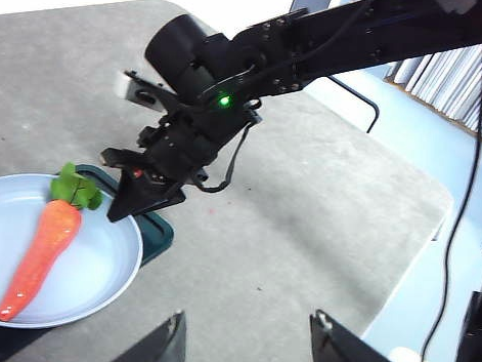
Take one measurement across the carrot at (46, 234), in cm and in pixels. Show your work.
Real span ≈ 15.5 cm
Opposite edges: (2, 298), (85, 179)
Span in the image = √((85 − 2)² + (298 − 179)²) = 145 px
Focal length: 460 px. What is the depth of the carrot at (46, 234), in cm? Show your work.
Depth = focal length × real span / span in the image = 460 × 15.5 / 145 = 49.2 cm
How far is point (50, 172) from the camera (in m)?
0.584
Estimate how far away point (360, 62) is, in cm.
39.0
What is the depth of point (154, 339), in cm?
11.0
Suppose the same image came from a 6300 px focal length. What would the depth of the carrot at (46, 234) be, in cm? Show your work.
Depth = focal length × real span / span in the image = 6300 × 15.5 / 145 = 673.4 cm
